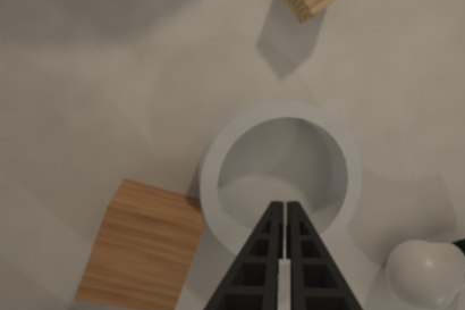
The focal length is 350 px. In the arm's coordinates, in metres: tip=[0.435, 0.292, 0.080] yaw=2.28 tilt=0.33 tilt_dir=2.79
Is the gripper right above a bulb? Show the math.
Bulb: at (439, 269)
Spot straight below the gripper: (260, 183)
Offset right in the image ≈ 0.102 m
Offset up in the image ≈ -0.048 m
Image right, in the arm's axes = (cos(yaw), sin(yaw)) = (cos(2.28), sin(2.28)) = (-0.651, 0.759)
Image up, in the arm's axes = (-sin(yaw), cos(yaw)) = (-0.759, -0.651)
Move = offset right · image right + offset up · image up = 0.102 · (-0.651, 0.759) + (-0.048) · (-0.759, -0.651) = (-0.030, 0.109) m
Target = tip + move = (0.435, 0.292) + (-0.030, 0.109) = (0.405, 0.401) m
Distance to move = √((-0.030)² + 0.109²) = 0.113 m
Lined up (within 0.02 m)? 0.113 ≥ 0.02, so no
